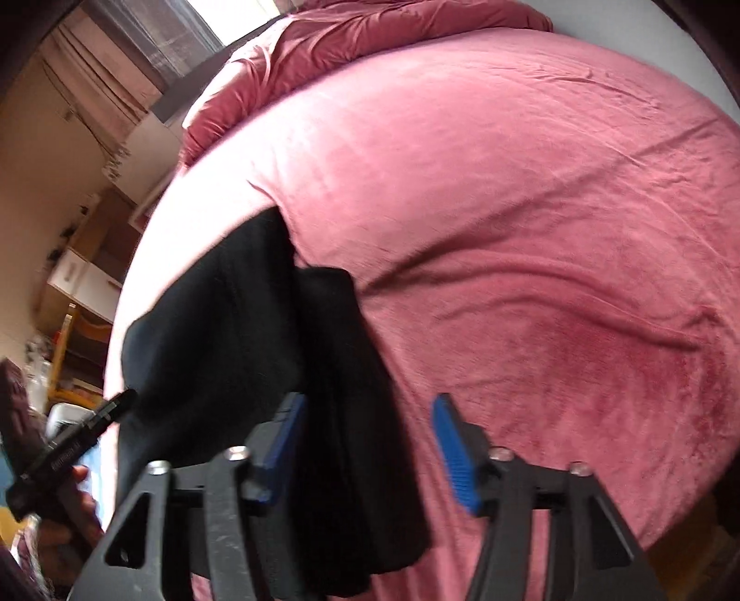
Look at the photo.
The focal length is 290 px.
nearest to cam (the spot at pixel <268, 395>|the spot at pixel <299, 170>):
spot at pixel <268, 395>
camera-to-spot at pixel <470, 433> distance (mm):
86
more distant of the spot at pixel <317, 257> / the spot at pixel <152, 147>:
spot at pixel <152, 147>
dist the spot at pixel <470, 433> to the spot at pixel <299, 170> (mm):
344
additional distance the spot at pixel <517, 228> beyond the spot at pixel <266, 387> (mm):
28
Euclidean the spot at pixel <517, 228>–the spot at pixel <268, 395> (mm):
194
